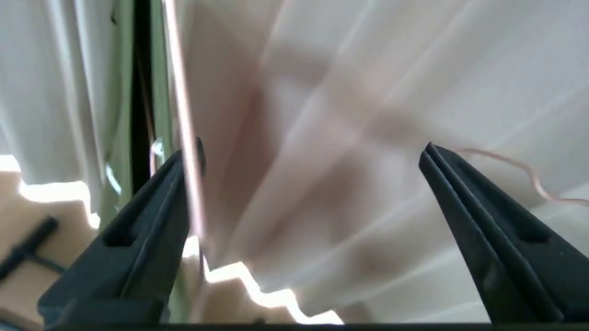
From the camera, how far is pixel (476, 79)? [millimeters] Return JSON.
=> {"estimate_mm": 324}
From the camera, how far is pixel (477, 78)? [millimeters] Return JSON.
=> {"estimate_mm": 323}
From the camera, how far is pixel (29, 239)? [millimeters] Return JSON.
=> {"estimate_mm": 817}
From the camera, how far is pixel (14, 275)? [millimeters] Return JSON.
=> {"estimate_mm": 767}
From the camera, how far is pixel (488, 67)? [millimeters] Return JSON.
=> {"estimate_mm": 313}
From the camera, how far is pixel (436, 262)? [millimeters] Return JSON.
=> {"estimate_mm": 622}
